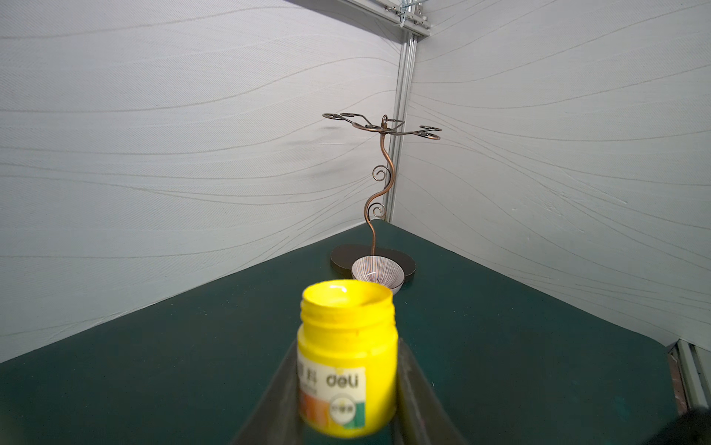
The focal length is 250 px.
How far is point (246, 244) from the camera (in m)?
0.589
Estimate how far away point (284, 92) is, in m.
0.548
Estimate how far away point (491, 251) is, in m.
0.696
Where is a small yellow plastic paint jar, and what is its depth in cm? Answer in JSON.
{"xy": [346, 368], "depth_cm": 6.8}
